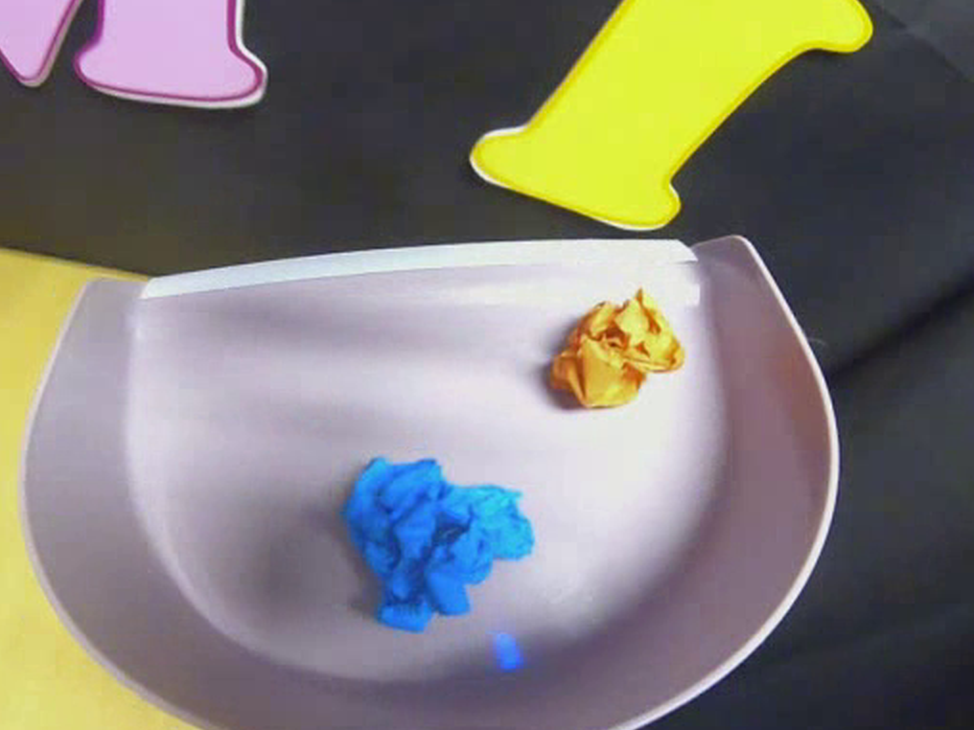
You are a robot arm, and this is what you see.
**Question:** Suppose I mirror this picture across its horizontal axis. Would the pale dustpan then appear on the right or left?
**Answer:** Left

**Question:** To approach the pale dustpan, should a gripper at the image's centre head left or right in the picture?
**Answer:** Left

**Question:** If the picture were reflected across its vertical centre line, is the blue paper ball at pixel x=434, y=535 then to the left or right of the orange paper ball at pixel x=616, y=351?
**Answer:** Right

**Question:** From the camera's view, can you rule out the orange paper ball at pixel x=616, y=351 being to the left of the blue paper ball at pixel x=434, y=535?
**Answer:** Yes

